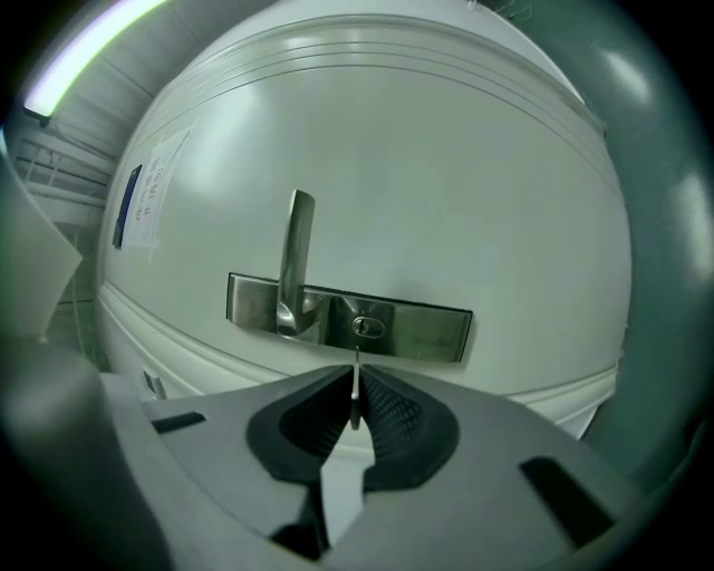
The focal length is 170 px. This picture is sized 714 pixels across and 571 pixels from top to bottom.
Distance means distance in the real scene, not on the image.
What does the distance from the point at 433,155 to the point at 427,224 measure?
0.104m

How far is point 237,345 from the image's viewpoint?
0.213 meters

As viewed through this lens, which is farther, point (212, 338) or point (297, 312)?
point (212, 338)

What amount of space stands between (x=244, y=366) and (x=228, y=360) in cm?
3.4

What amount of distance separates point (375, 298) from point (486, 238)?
167mm

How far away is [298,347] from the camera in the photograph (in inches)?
8.12

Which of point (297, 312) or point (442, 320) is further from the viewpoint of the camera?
point (442, 320)

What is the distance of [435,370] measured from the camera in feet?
0.641

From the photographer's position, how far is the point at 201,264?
8.42 inches

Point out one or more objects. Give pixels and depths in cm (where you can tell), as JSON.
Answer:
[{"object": "keyhole", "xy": [367, 327], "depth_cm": 18.8}, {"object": "lever handle", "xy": [295, 255], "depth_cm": 13.7}, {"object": "metal lock plate", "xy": [431, 331], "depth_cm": 18.6}, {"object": "key", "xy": [355, 368]}]

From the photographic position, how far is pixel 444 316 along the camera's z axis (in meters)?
0.185

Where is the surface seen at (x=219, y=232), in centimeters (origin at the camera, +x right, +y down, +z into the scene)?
(-21.1, -7.7, 21.0)

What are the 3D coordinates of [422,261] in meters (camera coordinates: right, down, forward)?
(0.077, -0.025, 0.191)

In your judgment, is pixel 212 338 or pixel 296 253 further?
pixel 212 338

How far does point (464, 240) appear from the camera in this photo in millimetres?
187

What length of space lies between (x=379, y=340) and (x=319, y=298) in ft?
0.279

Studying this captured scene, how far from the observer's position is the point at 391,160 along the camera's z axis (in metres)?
0.190

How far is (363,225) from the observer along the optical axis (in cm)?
19.5
